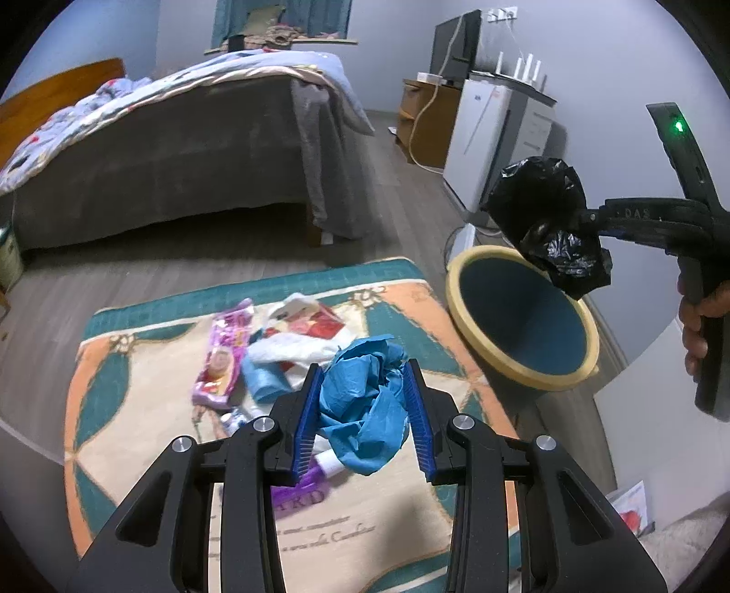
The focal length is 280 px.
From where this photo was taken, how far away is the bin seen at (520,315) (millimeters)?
479
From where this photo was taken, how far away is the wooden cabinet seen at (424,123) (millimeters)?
1265
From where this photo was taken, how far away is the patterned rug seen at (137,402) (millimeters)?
217
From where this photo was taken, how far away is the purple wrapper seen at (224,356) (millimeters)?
258
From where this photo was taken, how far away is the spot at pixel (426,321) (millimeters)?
336
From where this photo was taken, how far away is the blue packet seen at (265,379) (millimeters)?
230
